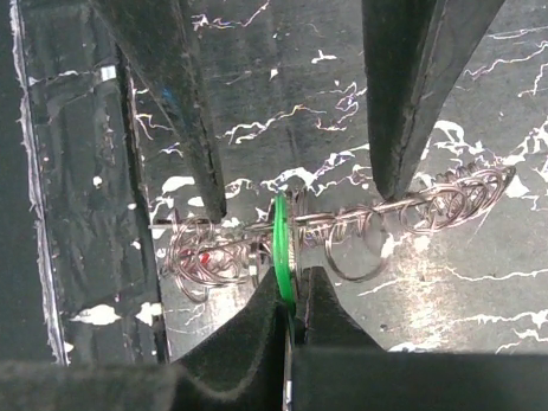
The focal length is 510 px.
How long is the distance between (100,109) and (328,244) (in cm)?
18.1

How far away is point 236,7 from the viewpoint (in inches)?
14.02

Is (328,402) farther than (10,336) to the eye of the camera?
No

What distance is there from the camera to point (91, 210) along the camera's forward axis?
36.0 cm

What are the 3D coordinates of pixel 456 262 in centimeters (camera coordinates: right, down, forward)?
(12.0, 3.7, 32.6)

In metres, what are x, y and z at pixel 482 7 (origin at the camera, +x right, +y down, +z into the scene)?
(0.043, -0.041, 0.104)

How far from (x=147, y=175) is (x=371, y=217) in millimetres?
152

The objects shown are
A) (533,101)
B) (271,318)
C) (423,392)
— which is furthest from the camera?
(533,101)

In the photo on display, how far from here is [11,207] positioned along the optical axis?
36.4 cm

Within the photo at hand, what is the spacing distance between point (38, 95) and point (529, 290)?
35.6cm

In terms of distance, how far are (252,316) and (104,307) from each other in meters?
0.277

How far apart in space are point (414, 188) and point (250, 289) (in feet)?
0.417

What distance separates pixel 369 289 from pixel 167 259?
5.33 inches

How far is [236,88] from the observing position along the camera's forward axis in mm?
352

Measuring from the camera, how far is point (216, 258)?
345 millimetres

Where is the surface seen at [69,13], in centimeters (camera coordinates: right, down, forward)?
(-14.1, -13.3, 37.2)

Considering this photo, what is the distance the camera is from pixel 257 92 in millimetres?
350

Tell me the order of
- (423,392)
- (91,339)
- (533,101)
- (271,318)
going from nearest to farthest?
1. (423,392)
2. (271,318)
3. (533,101)
4. (91,339)

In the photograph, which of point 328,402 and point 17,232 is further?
point 17,232

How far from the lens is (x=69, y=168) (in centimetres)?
36.4

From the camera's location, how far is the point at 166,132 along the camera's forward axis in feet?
1.165

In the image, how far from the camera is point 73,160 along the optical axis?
14.33 inches

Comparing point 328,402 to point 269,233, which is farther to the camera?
point 269,233
